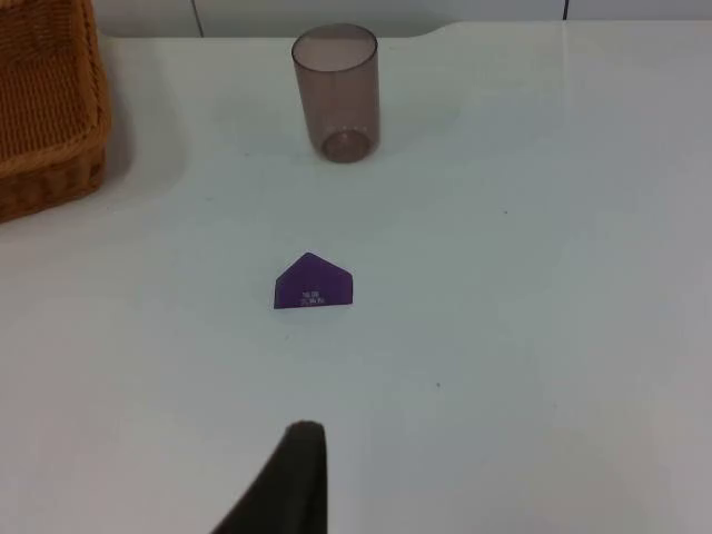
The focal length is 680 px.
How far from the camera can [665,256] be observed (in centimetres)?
49.7

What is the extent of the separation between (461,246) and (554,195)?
0.310 ft

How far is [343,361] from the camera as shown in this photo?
18.22 inches

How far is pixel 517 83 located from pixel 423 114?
99 mm

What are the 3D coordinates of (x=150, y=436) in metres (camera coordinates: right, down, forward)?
(-0.131, 0.097, 0.438)

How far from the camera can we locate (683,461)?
396 mm

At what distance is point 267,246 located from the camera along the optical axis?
21.28 inches

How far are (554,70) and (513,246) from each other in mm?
242

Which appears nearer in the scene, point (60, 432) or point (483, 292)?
point (60, 432)

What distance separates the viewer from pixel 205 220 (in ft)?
1.860

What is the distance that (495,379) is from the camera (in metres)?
0.442

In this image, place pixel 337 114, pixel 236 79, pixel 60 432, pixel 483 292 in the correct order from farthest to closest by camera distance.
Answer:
pixel 236 79, pixel 337 114, pixel 483 292, pixel 60 432

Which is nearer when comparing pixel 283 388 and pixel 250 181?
pixel 283 388

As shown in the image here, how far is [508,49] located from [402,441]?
0.453 m

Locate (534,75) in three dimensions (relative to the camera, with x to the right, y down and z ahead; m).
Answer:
(0.174, -0.205, 0.661)

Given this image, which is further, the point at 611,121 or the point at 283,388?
the point at 611,121

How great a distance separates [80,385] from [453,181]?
32.9 cm

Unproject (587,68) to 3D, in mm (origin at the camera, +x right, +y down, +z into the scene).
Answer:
(225, -211, 660)

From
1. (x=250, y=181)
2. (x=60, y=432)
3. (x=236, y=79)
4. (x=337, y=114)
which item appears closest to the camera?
(x=60, y=432)

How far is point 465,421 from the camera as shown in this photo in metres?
0.426

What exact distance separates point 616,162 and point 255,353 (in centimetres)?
33.8

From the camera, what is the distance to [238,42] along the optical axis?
29.56 inches

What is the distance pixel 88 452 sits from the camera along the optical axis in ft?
1.426
